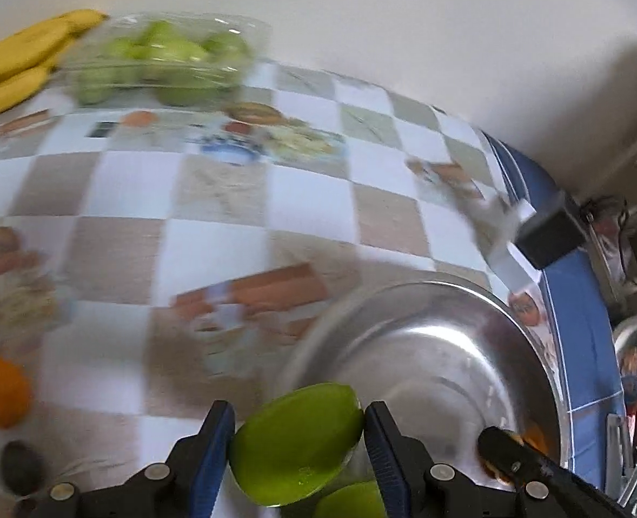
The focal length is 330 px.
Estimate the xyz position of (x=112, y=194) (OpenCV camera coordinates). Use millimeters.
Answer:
(-138, -50, 195)

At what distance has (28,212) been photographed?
0.550ft

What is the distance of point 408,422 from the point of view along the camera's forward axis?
0.596 feet

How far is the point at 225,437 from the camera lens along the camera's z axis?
9.1 centimetres

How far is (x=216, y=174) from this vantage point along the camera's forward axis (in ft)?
0.744

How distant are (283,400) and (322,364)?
6.5cm

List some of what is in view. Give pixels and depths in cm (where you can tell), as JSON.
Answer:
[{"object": "green mango", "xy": [298, 452], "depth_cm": 9.0}, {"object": "dark avocado", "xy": [21, 468]}, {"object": "steel bowl", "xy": [429, 313], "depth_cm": 21.1}]

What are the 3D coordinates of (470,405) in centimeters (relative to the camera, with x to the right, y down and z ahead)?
(11.1, 9.8, 20.1)

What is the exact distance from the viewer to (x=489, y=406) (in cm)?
20.5

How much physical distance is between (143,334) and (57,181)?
0.471 ft

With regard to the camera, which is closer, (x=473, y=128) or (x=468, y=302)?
(x=468, y=302)

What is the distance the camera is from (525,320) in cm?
26.5

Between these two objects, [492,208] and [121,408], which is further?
[492,208]

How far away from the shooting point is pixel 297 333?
0.619 ft

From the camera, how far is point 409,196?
28.3 centimetres

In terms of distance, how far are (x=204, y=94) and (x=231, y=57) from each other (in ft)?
0.199

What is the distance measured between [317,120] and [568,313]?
1.113 ft

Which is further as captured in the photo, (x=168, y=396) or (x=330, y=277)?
(x=330, y=277)
